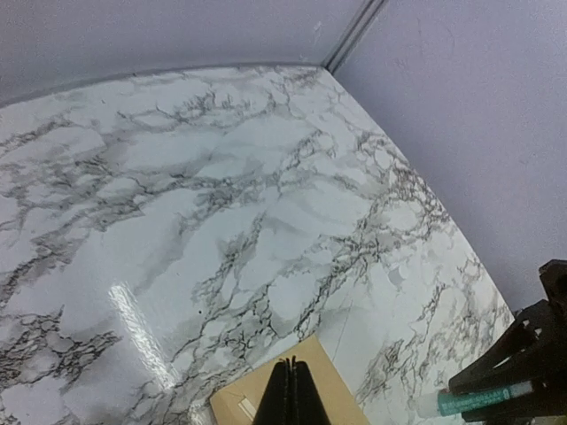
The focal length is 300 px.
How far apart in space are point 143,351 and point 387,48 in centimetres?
68.5

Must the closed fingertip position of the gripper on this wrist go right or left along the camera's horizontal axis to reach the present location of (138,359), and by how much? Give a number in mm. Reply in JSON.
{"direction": "left", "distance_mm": 123}

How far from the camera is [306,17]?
48.7cm

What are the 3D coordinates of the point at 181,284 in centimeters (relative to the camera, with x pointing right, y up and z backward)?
(-9.7, -6.0, -25.4)

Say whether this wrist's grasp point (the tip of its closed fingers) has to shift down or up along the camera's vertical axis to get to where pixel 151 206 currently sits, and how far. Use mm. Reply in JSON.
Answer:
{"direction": "up", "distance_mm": 65}

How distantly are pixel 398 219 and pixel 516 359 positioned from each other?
0.331 metres

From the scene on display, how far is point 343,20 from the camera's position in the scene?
548 mm

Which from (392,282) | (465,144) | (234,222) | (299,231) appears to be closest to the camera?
(234,222)

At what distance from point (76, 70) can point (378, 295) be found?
0.505 meters

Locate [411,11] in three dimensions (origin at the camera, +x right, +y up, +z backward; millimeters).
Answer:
(256, 432, -487)

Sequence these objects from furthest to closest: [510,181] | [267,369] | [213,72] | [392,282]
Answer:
[510,181], [213,72], [392,282], [267,369]

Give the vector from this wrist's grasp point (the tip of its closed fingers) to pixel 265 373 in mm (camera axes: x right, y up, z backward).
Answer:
(-22, -84, -149)

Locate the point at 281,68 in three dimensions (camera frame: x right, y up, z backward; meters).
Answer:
(-0.015, 0.291, -0.531)

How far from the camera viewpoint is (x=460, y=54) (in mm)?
455

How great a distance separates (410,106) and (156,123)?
0.503m

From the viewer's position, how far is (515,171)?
17.92 inches

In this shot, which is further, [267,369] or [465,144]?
[465,144]

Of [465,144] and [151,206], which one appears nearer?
[151,206]

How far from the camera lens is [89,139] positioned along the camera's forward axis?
281 millimetres

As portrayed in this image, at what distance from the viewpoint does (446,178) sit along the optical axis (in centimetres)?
56.6

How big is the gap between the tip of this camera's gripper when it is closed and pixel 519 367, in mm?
129

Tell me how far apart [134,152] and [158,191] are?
60 millimetres

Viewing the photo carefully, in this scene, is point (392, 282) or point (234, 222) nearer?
point (234, 222)

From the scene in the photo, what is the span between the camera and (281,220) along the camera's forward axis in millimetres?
342

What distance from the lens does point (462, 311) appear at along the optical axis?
0.403m

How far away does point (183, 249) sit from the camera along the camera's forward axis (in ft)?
0.895

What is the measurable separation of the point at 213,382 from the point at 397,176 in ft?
1.427
